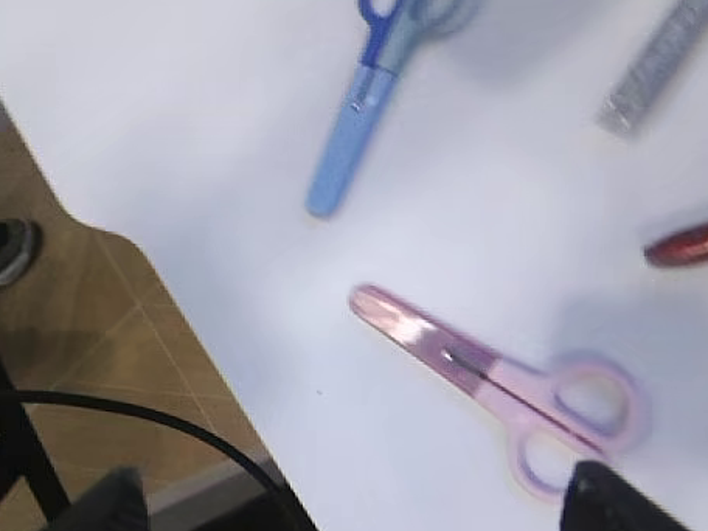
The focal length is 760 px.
Compute the lateral displacement of the pink scissors near 510,390 from the center of the fingertips.
A. right: 6 cm
B. left: 6 cm
A

what is distance of the pink scissors near 510,390 to the camera
A. 17 cm
B. 28 cm
C. 10 cm
B

